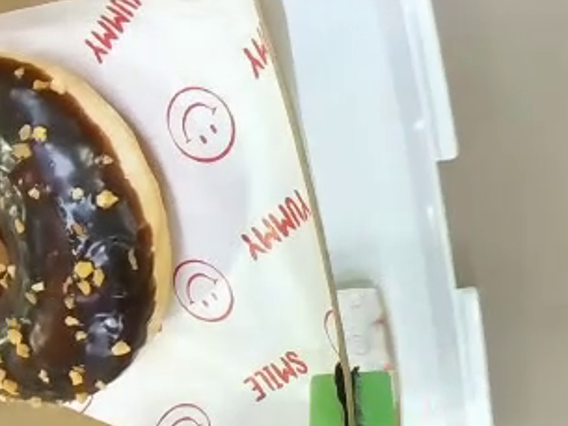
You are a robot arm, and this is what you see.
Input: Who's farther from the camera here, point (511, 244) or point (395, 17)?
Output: point (511, 244)
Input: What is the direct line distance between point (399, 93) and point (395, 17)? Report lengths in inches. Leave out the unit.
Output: 2.0
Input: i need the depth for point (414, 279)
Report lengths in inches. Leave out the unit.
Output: 19.0
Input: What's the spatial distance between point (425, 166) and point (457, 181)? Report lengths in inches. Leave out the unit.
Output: 1.5
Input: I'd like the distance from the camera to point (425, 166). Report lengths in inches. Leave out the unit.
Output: 17.8
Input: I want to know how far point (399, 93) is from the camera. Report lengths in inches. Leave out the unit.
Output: 17.3
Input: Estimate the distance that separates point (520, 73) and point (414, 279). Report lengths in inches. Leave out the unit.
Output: 6.6
